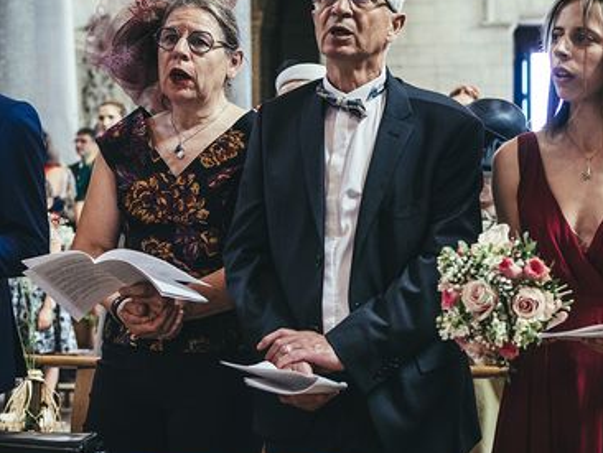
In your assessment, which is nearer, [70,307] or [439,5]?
[70,307]

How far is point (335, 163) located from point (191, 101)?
0.46 meters

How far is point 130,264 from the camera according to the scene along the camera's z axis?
9.57 feet

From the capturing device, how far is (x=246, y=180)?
10.4 ft

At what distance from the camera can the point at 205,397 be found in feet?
10.6

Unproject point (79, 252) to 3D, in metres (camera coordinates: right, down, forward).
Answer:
(-0.48, 0.06, 2.93)

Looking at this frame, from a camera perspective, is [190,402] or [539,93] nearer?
[190,402]

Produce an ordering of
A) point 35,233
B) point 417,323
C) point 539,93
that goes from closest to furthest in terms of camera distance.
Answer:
point 417,323
point 35,233
point 539,93

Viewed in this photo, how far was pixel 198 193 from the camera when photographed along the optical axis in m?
3.31

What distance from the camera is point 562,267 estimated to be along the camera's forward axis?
3.04m

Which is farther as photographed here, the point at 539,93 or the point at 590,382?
the point at 539,93

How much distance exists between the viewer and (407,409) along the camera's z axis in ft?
9.62

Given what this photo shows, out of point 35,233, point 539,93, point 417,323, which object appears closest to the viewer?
point 417,323

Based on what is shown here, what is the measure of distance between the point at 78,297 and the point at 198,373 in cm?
35

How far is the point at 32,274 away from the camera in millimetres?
3017

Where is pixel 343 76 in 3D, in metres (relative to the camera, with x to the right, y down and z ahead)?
(0.10, -0.34, 3.13)

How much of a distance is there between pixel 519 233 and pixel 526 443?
1.63ft

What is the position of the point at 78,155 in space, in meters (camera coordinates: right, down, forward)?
(-2.22, -0.70, 13.63)

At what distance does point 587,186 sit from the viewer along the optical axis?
3104 mm

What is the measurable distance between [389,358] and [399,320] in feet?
0.29

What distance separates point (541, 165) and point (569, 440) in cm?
65

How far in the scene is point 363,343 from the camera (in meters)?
2.86

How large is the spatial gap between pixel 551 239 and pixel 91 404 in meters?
1.19
